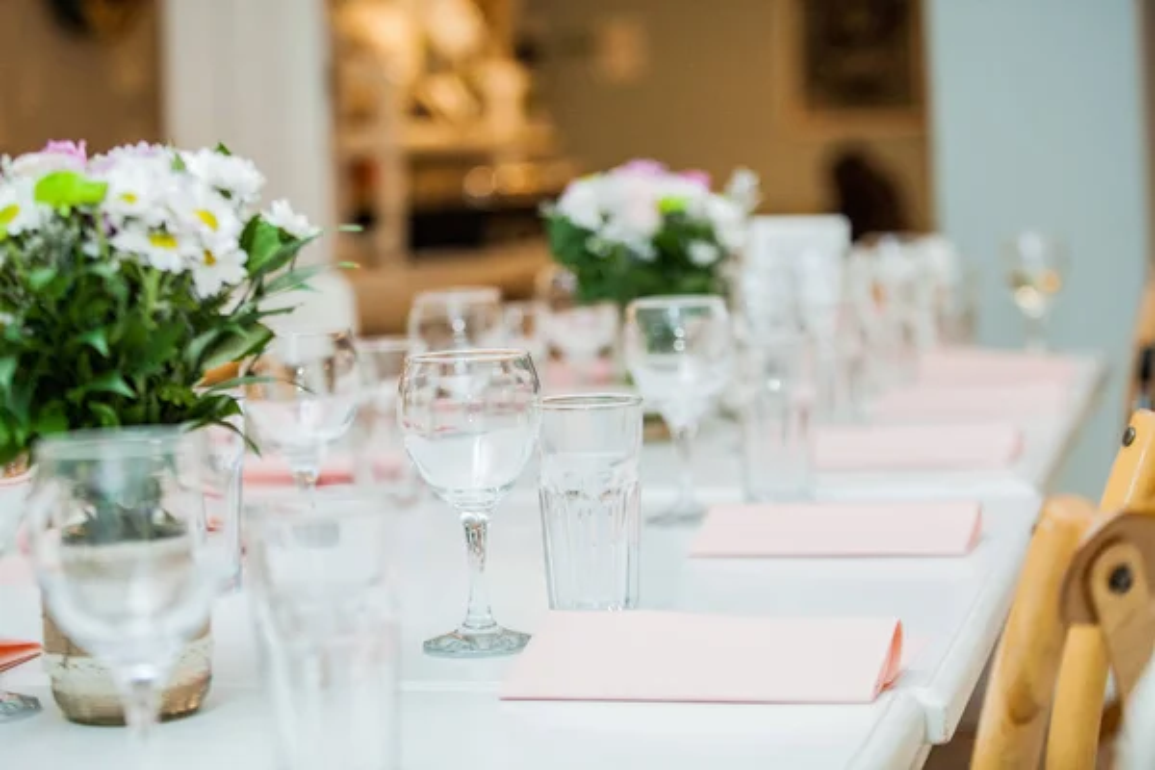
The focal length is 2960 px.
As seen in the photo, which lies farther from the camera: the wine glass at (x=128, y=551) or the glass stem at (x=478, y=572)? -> glass stem
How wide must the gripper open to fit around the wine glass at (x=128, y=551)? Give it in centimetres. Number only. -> 7.3
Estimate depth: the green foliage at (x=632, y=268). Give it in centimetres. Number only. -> 254.0
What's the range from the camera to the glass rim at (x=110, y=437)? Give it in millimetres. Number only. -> 1285
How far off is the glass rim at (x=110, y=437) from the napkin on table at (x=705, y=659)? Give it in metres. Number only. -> 0.334
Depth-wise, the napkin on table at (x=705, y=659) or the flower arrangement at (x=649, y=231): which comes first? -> napkin on table
